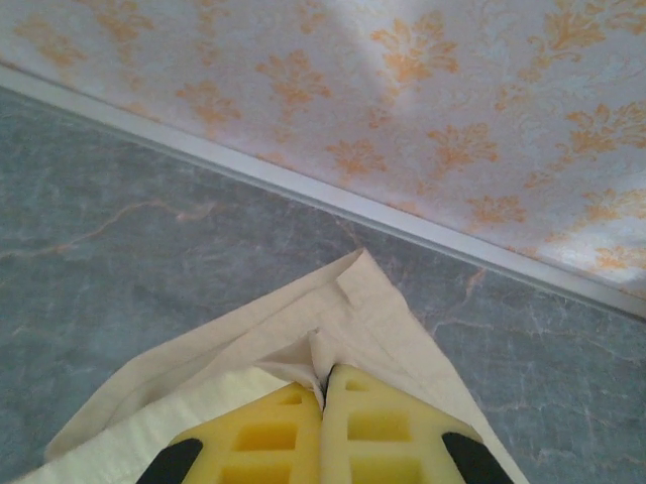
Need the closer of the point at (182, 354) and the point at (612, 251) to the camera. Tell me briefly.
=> Going with the point at (182, 354).
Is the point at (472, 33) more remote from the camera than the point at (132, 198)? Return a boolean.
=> false
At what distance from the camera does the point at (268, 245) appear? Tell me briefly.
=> Roughly 35.6 cm from the viewpoint.
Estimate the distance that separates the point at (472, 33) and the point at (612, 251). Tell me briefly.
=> About 28.3 cm apart.
